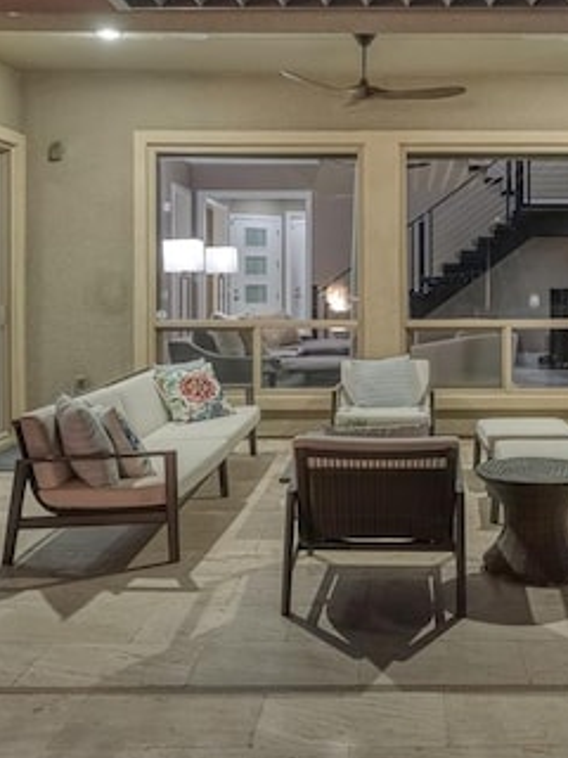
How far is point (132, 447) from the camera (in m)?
4.383
